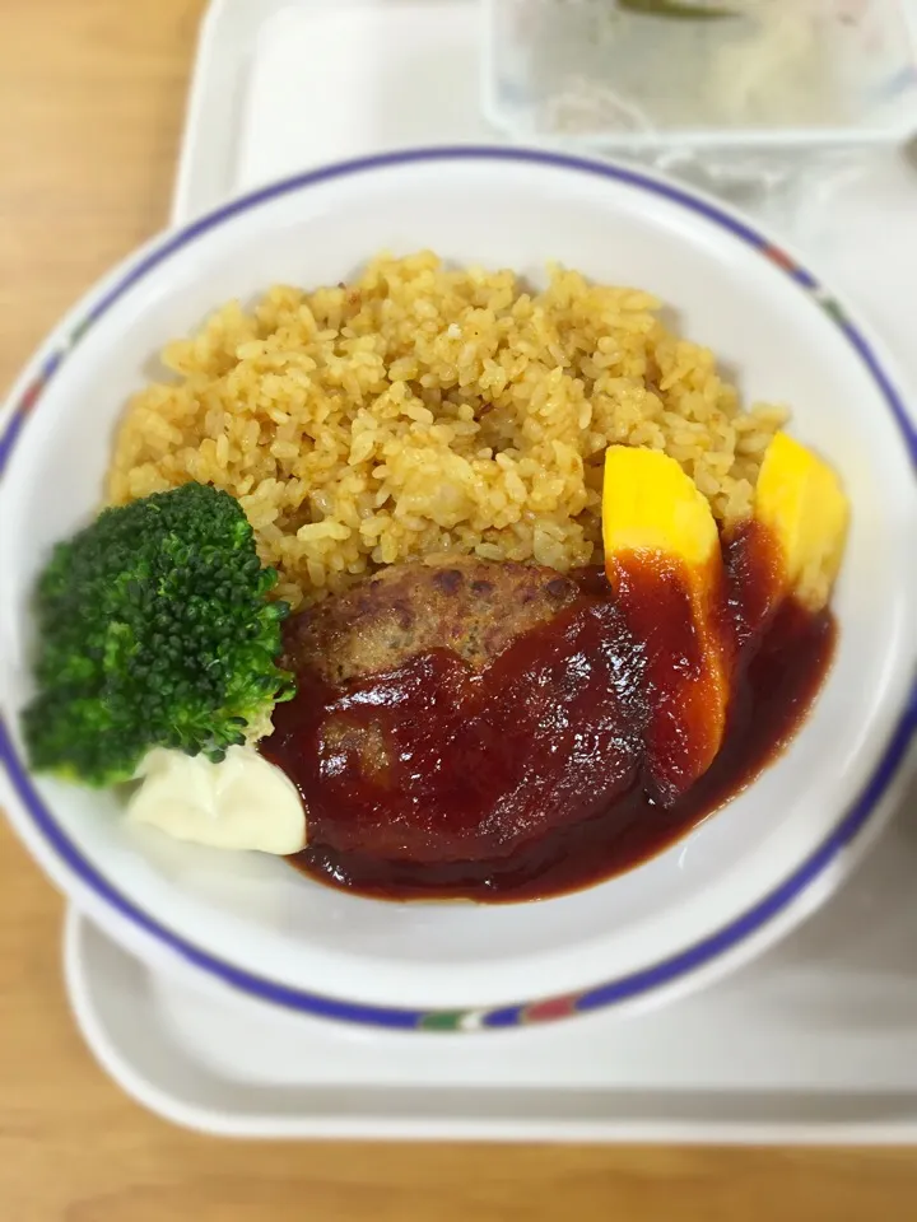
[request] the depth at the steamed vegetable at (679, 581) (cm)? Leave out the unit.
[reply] 30.8
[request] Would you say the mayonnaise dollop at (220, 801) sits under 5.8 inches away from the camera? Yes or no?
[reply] no
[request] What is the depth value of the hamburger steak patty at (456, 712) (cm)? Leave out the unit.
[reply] 30.1
